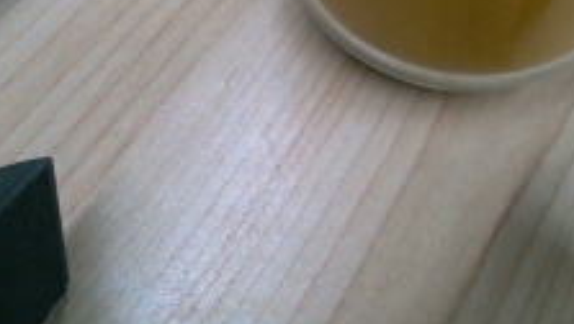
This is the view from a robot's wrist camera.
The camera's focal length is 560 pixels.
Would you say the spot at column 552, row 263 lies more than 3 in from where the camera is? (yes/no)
Yes
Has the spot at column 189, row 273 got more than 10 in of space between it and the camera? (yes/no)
No
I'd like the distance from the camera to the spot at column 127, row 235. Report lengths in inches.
Around 4.9 in
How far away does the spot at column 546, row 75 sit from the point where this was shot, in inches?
Around 5.6 in
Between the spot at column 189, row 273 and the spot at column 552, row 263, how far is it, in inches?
Around 3.2 in
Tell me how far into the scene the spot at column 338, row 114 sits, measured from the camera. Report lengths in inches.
Around 5.5 in
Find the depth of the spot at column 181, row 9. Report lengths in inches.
Around 5.9 in
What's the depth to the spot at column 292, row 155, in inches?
Around 5.3 in
